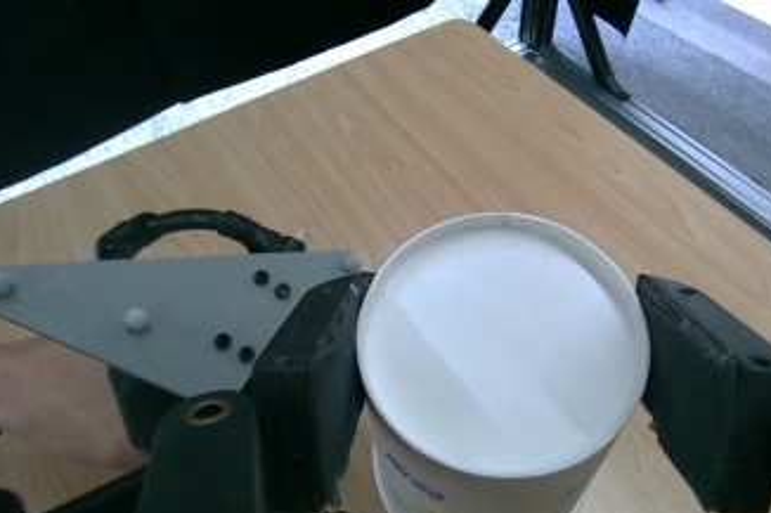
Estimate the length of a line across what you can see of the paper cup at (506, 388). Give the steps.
Actual span ≈ 4.4 cm
Opposite edges: (367, 388), (642, 388)
Span in the image = 642 - 367 = 275 px
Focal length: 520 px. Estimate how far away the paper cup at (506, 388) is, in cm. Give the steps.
Depth = focal length × actual span / span in the image = 520 × 4.4 / 275 = 8.3 cm
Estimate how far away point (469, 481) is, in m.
0.08
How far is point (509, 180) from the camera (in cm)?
44.8
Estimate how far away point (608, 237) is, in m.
0.41
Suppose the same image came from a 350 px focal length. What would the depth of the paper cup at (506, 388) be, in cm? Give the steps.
Depth = focal length × actual span / span in the image = 350 × 4.4 / 275 = 5.6 cm
